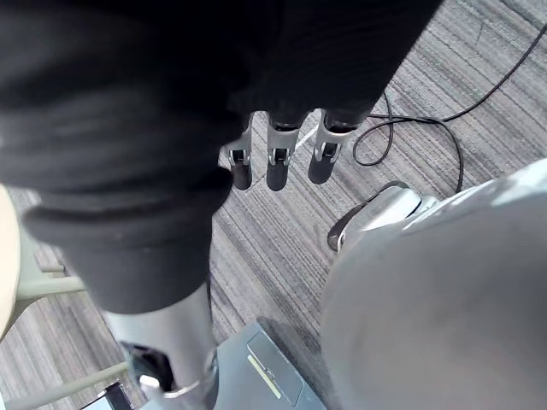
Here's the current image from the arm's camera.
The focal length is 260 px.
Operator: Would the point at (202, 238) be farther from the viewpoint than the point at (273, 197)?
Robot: No.
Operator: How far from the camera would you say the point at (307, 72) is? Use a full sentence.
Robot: The point at (307, 72) appears at a camera distance of 65 mm.
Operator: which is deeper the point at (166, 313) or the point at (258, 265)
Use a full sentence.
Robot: Between the point at (166, 313) and the point at (258, 265), the one lying at greater depth is the point at (258, 265).
